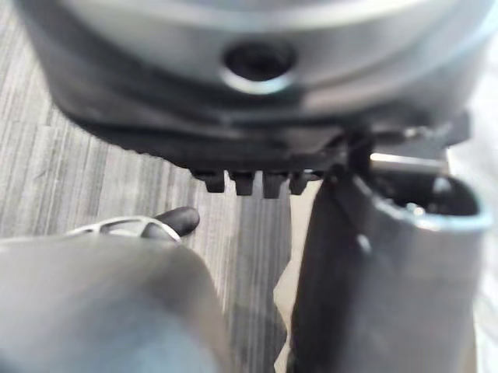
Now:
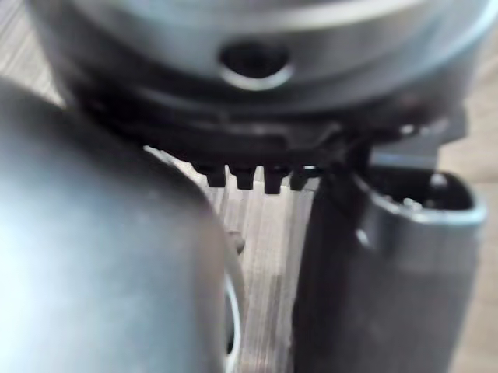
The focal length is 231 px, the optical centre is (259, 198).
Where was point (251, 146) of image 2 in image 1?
on the gripper
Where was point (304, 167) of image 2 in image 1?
on the gripper
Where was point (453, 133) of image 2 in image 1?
on the gripper
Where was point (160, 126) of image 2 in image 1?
on the gripper
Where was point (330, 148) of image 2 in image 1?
on the gripper
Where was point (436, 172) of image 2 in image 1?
on the gripper
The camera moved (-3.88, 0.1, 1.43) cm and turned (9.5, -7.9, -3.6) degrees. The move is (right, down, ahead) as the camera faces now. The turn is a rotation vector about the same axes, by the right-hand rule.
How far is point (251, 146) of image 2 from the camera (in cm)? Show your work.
Same point in image 1: it moves with the camera, so can't triangulate
Depth by eye ≈ 6.4 cm
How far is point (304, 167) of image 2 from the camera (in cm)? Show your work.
Same point in image 1: it moves with the camera, so can't triangulate
Depth by eye ≈ 7.7 cm
